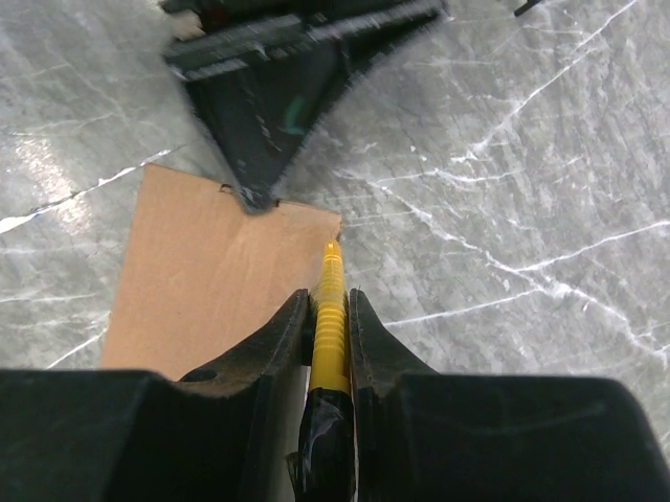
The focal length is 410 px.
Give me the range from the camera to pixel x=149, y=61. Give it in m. The depth is 0.243 m.
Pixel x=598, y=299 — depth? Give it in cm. Pixel x=598, y=299 sits about 35.3 cm away.
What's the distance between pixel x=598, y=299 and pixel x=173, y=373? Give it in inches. Close to 13.4 in.
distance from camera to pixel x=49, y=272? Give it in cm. About 24.0 cm from the camera.
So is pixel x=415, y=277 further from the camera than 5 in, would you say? Yes
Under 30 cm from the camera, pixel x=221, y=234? Yes
